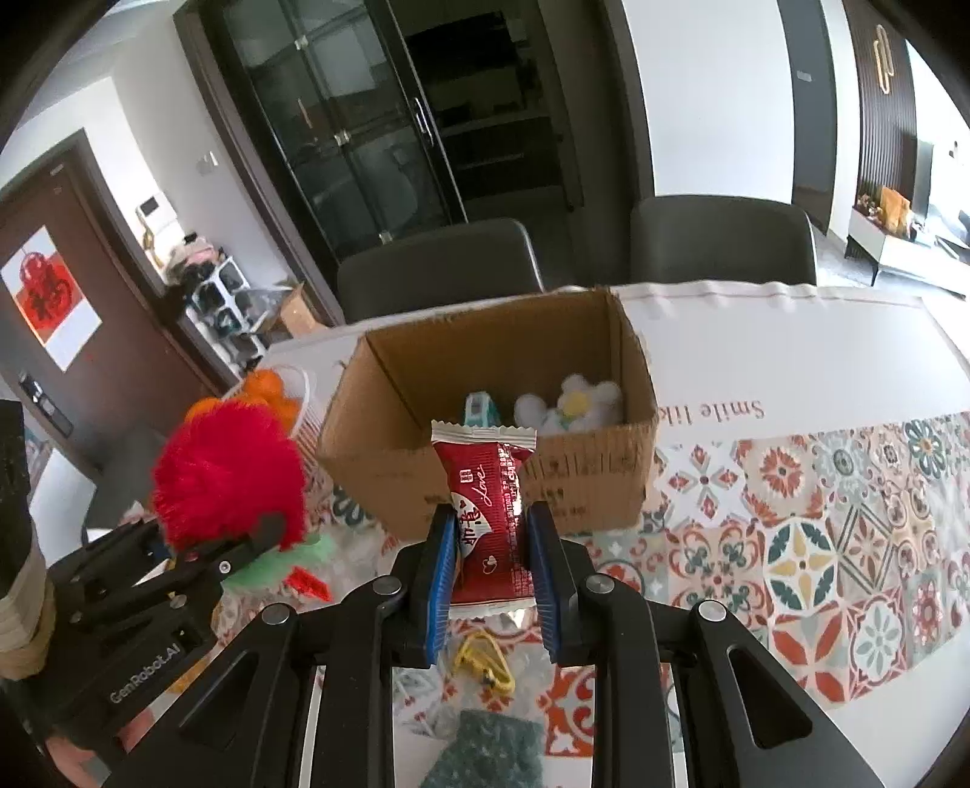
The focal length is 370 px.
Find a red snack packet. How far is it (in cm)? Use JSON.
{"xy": [479, 458], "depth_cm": 11.5}
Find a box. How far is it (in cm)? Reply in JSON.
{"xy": [409, 376], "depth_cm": 37.5}
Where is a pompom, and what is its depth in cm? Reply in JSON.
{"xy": [230, 466], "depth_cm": 11.3}
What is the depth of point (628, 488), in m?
0.247
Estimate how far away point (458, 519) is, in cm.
10.9
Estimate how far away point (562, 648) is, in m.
0.061
